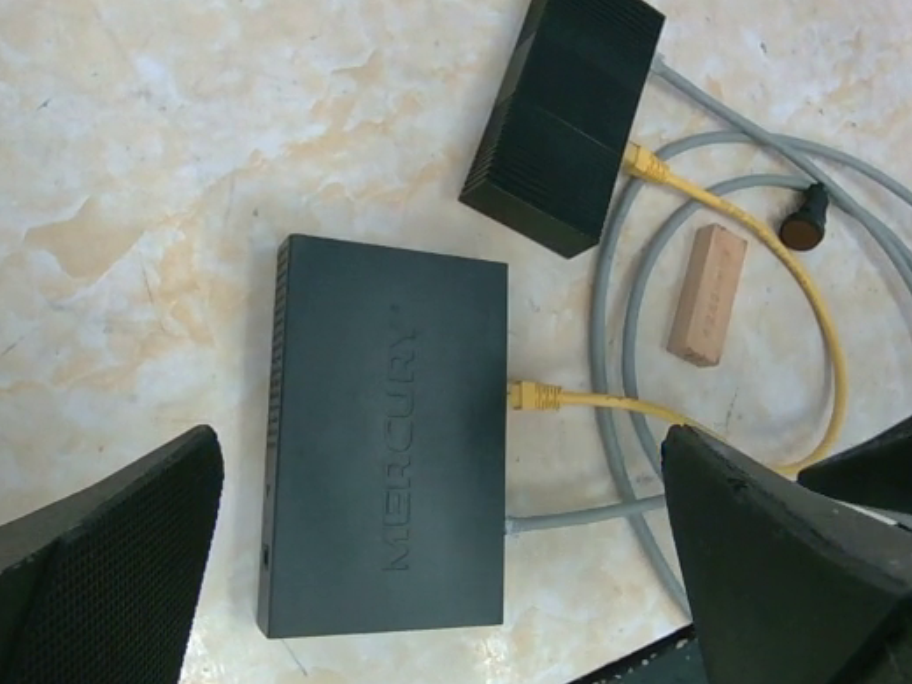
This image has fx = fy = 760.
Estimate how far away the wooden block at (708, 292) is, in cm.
42.9
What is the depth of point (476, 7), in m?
0.385
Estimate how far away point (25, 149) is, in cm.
29.4
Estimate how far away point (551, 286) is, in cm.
38.2
